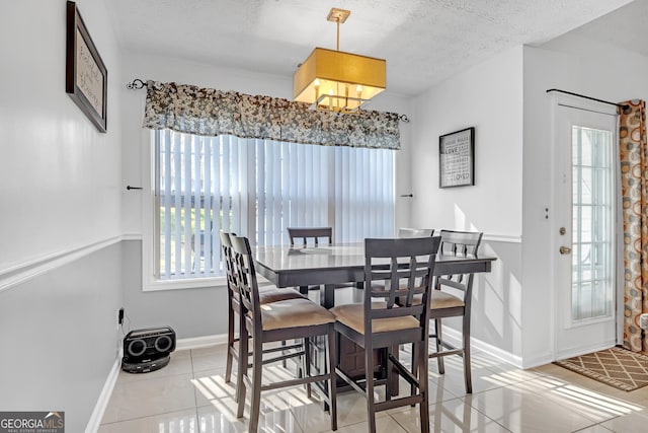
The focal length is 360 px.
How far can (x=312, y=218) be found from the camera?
3.76 metres

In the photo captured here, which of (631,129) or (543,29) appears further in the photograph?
(631,129)

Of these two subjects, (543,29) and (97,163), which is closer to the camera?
(97,163)

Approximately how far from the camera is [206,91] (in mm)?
3268

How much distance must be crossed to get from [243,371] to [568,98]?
3.28 m

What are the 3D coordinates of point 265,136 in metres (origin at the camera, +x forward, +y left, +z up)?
(3.49, 0.56, 0.77)

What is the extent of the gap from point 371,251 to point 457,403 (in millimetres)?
1300

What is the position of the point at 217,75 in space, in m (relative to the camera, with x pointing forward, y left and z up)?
(3.36, 0.99, 1.31)

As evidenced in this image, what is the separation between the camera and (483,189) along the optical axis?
3250mm

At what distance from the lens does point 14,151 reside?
40.5 inches

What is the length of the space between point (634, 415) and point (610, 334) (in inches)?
54.7

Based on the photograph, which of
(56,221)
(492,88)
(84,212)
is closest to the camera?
(56,221)

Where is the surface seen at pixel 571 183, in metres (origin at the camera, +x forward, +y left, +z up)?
(3.08, -2.11, 0.29)

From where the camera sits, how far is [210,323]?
332cm

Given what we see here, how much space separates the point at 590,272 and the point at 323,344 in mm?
2577

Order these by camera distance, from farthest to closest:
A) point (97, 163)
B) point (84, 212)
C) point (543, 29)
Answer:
1. point (543, 29)
2. point (97, 163)
3. point (84, 212)

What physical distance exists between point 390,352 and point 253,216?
6.32ft

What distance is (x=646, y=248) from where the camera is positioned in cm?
318

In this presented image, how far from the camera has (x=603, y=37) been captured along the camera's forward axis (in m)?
3.09

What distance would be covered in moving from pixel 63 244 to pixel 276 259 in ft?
3.62

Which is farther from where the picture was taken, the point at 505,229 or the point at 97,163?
the point at 505,229

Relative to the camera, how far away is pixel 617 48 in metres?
3.28

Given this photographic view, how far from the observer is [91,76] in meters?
1.88
